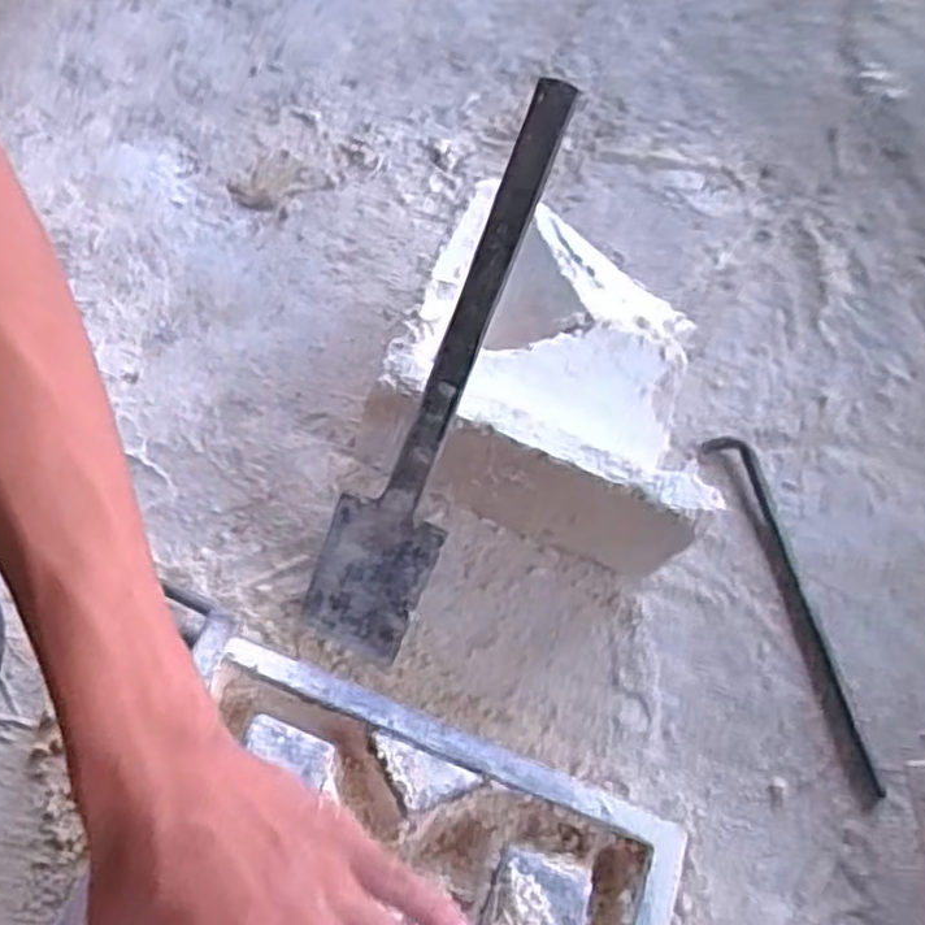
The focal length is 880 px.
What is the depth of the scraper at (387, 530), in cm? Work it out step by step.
Endpoints: (546, 78), (346, 647)
Real size ≈ 32.0 cm
Size in pixels = √((546 - 346)² + (647 - 78)²) = 603 px
Depth = focal length · real size / size in pixels = 880 · 32.0 / 603 = 46.7 cm
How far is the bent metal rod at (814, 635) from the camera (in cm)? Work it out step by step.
Endpoints: (707, 439), (885, 792)
Real size ≈ 24.7 cm
Size in pixels = √((885 - 707)² + (792 - 439)²) = 395 px
Depth = focal length · real size / size in pixels = 880 · 24.7 / 395 = 55.0 cm
